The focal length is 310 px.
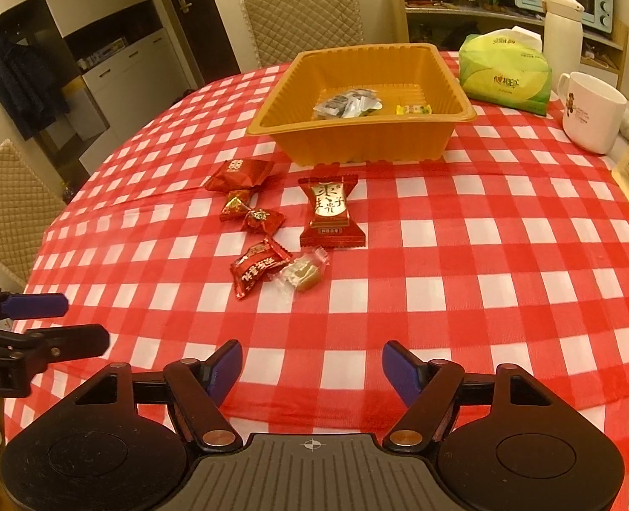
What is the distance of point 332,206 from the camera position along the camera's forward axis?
0.24m

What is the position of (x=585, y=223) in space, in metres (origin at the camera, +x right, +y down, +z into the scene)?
(0.242, -0.032, 0.211)

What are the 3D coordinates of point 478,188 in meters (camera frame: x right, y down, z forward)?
(0.148, -0.062, 0.261)

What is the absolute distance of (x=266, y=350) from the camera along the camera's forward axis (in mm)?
209

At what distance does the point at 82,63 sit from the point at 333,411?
2.63 metres

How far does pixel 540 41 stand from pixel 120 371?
51.0cm

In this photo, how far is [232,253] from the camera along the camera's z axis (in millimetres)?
275

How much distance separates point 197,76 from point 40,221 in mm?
2128

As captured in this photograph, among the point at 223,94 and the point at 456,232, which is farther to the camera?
the point at 223,94

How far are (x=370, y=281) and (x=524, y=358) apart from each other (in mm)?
121

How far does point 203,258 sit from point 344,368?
164 mm

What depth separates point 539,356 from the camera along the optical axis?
0.525 feet

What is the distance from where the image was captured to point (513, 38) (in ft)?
0.95

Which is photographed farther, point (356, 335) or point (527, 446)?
point (356, 335)

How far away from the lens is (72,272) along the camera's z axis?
32.7cm

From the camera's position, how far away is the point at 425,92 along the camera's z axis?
0.38 meters

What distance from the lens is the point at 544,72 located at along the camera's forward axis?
0.28m

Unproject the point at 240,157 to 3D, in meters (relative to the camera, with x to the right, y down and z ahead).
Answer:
(-0.092, -0.123, 0.383)

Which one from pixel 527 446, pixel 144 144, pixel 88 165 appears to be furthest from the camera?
pixel 88 165

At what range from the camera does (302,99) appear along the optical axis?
15.52 inches

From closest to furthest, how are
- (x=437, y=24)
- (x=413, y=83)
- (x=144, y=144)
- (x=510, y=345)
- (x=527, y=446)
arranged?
(x=527, y=446), (x=510, y=345), (x=413, y=83), (x=144, y=144), (x=437, y=24)

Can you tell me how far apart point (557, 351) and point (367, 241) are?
0.17 metres

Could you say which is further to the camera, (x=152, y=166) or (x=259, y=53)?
(x=259, y=53)
